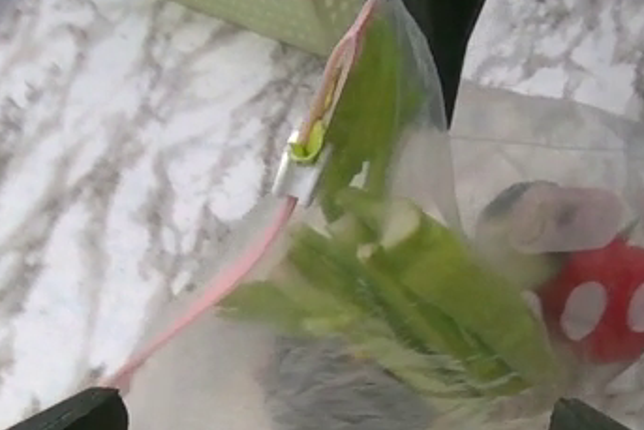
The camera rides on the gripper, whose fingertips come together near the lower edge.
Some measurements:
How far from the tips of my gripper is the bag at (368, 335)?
About 0.078m straight-line.

